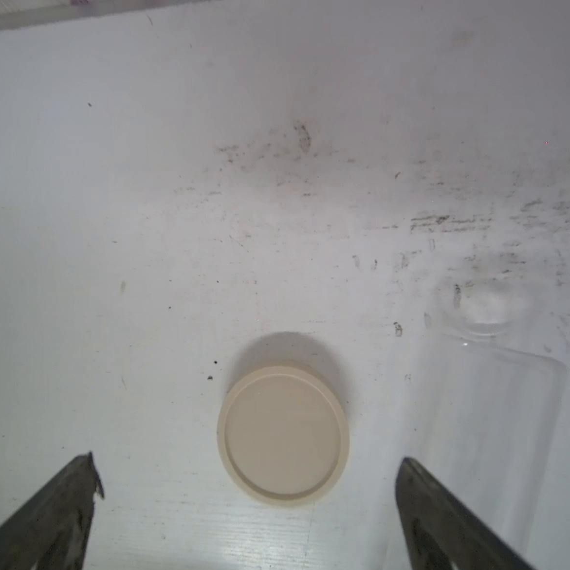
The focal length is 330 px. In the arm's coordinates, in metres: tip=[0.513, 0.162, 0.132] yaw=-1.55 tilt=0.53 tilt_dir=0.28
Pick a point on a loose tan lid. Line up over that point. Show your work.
Loose tan lid: pixel (283, 434)
Spot straight below the gripper: (270, 388)
Offset right in the picture ≈ 0.007 m
Offset up in the picture ≈ -0.027 m
Picture right, in the arm's axes = (cos(yaw), sin(yaw)) = (cos(-1.55), sin(-1.55)) = (0.021, -1.000)
Picture up, in the arm's axes = (-sin(yaw), cos(yaw)) = (1.000, 0.021)
Move = offset right × picture right + offset up × picture up = 0.007 × (0.021, -1.000) + (-0.027) × (1.000, 0.021) = (-0.027, -0.008) m
Target = tip + move = (0.513, 0.162) + (-0.027, -0.008) = (0.486, 0.154) m
Length of the move = √((-0.027)² + (-0.008)²) = 0.028 m
Lined up to begin with (within 0.02 m)? 0.028 ≥ 0.02, so no
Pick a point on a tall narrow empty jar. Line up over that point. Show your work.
Tall narrow empty jar: pixel (490, 404)
Spot straight below the gripper: (270, 388)
Offset right in the picture ≈ 0.131 m
Offset up in the picture ≈ -0.008 m
Picture right, in the arm's axes = (cos(yaw), sin(yaw)) = (cos(-1.55), sin(-1.55)) = (0.021, -1.000)
Picture up, in the arm's axes = (-sin(yaw), cos(yaw)) = (1.000, 0.021)
Move = offset right × picture right + offset up × picture up = 0.131 × (0.021, -1.000) + (-0.008) × (1.000, 0.021) = (-0.005, -0.131) m
Target = tip + move = (0.513, 0.162) + (-0.005, -0.131) = (0.508, 0.031) m
Length of the move = √((-0.005)² + (-0.131)²) = 0.131 m
Lined up to begin with (within 0.02 m)? 0.131 ≥ 0.02, so no
